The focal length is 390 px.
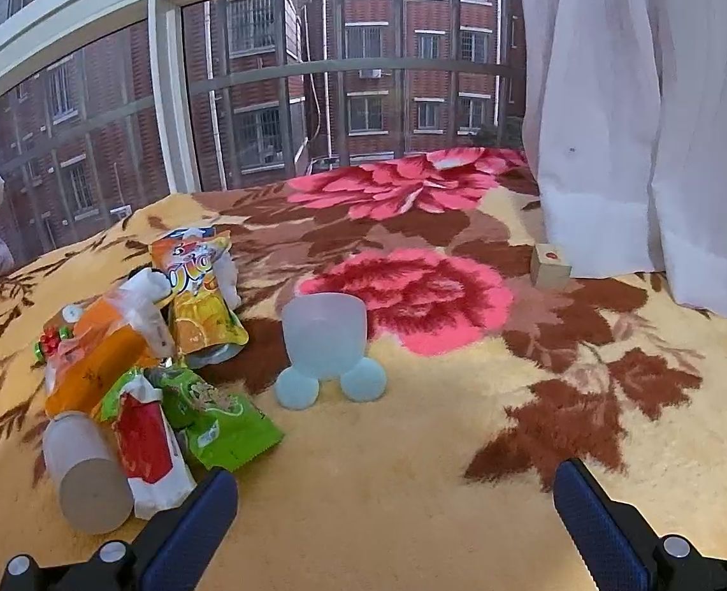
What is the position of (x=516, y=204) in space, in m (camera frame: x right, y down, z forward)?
(0.220, -0.139, 0.536)

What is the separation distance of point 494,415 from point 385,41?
709mm

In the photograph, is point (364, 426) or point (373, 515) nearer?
point (373, 515)

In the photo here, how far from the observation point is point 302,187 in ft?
2.112

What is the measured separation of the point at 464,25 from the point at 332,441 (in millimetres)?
779

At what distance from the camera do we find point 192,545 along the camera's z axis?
0.074m

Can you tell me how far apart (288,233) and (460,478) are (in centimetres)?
39.9

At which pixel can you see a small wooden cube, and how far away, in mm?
(552,265), 355 mm

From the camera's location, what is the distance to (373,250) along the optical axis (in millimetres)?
447

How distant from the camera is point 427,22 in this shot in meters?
0.624

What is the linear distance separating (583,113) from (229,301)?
0.439m

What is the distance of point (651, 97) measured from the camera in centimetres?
36.3

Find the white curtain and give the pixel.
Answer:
[711,109]

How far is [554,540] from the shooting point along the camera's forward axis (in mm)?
136

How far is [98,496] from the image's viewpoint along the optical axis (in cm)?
14.9

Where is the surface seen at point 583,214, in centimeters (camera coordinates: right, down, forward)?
(24.8, -10.2, 39.4)

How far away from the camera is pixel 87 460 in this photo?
0.482 ft

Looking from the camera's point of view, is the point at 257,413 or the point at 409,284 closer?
the point at 257,413

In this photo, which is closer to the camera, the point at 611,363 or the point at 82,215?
the point at 611,363
